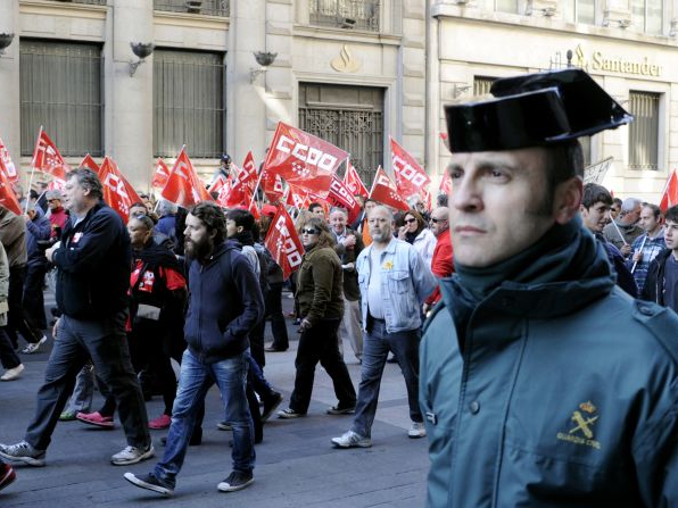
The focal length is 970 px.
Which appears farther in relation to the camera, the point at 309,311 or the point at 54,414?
the point at 309,311

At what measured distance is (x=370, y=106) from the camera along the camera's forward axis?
2572cm

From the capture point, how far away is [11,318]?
11809 millimetres

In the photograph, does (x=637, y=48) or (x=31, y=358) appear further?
(x=637, y=48)

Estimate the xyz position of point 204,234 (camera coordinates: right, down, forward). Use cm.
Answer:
(-91, -13, 657)

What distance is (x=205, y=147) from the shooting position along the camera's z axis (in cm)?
2320

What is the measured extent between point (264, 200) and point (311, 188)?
2.94m

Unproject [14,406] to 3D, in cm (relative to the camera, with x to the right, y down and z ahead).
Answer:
(-302, 142, 906)

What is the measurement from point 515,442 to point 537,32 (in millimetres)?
27884

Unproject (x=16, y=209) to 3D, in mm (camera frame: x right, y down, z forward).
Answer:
(-3692, -508, 11164)

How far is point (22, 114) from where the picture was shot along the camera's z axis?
2097cm

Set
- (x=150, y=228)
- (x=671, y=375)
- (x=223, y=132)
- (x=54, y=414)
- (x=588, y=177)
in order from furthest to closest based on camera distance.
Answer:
(x=223, y=132) → (x=588, y=177) → (x=150, y=228) → (x=54, y=414) → (x=671, y=375)

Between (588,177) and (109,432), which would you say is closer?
(109,432)

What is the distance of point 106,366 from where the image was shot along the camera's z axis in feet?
22.9

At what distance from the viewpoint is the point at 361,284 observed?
8.22m

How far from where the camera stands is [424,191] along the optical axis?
58.8 ft

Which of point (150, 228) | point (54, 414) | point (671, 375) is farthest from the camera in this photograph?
point (150, 228)

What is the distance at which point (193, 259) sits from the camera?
6689 mm

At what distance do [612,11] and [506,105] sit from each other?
30204 millimetres

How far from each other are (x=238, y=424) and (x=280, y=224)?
4.94m

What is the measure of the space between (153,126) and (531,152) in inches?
836

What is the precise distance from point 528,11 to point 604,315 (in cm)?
2774

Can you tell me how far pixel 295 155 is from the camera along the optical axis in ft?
43.8
